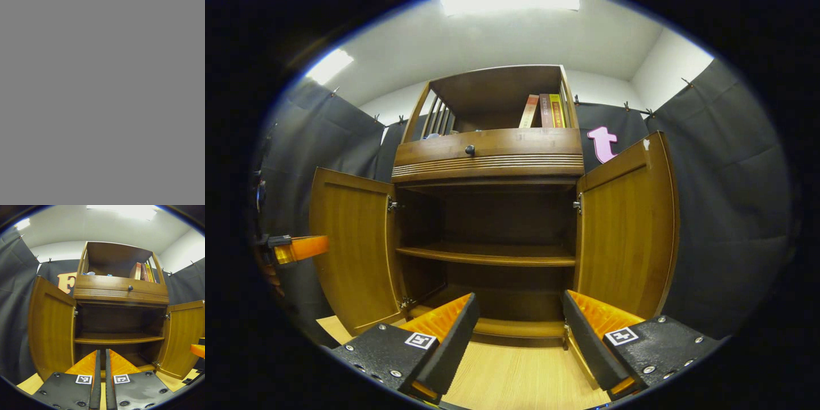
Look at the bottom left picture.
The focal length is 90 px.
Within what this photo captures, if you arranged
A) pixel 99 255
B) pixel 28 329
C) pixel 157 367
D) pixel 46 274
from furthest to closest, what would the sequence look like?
pixel 46 274 > pixel 99 255 > pixel 157 367 > pixel 28 329

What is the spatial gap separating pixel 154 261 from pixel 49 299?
79.2cm

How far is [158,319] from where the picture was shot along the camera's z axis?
556 mm

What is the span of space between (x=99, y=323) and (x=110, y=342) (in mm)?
350

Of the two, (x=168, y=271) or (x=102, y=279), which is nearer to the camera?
(x=102, y=279)

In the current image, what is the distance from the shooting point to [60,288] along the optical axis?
914 millimetres

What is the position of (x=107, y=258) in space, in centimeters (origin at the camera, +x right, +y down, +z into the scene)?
(4.7, -54.4, 76.4)

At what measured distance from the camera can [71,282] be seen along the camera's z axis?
932 mm

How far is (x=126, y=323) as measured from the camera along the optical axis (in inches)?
31.18

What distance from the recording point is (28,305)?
759 mm

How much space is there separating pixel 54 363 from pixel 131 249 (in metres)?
0.95

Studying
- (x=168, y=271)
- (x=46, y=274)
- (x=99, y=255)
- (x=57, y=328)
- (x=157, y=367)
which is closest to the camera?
(x=57, y=328)

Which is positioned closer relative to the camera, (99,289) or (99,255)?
(99,289)

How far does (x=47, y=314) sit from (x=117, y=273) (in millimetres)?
838

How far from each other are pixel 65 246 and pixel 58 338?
7.233 feet

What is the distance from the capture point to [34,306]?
0.495ft

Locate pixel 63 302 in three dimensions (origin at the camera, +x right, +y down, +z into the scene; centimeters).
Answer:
(-13.6, -2.1, 29.5)

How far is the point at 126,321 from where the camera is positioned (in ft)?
2.60

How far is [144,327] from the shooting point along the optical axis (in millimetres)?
749

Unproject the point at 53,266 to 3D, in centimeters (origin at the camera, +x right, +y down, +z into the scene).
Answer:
(-66.5, -62.9, 99.1)

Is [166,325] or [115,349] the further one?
[115,349]

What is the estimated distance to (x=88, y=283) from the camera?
450 mm

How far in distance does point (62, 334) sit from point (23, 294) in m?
0.83
